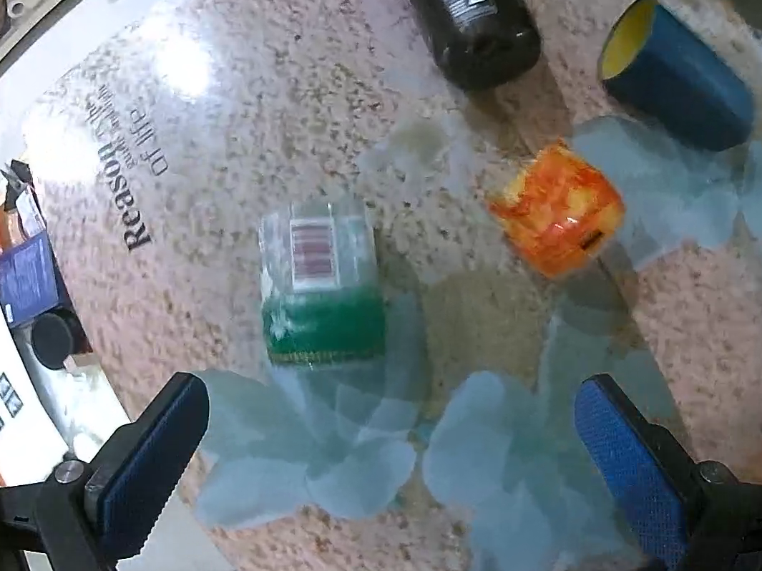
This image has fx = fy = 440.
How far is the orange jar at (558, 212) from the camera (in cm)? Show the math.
True size: about 5.4 cm
Opposite edges: (518, 174), (598, 250)
Size in pixels = sqrt((598 - 518)^2 + (250 - 174)^2) = 110 px
Depth = focal length * true size / size in pixels = 440 * 5.4 / 110 = 21.6 cm
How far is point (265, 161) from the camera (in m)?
0.261
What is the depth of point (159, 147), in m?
0.260
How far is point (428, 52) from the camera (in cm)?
27.5
